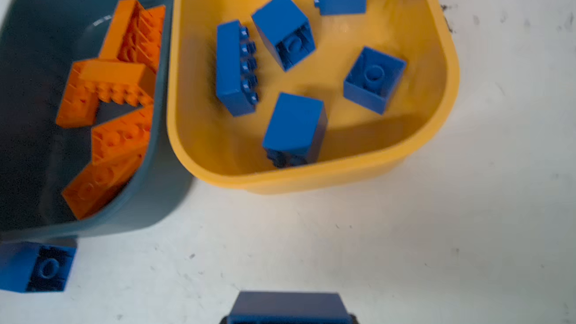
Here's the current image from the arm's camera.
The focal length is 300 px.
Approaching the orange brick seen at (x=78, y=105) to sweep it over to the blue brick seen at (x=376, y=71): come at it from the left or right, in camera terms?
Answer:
left
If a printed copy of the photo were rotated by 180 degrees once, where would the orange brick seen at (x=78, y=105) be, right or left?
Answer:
right
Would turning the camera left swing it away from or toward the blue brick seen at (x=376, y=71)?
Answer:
away from
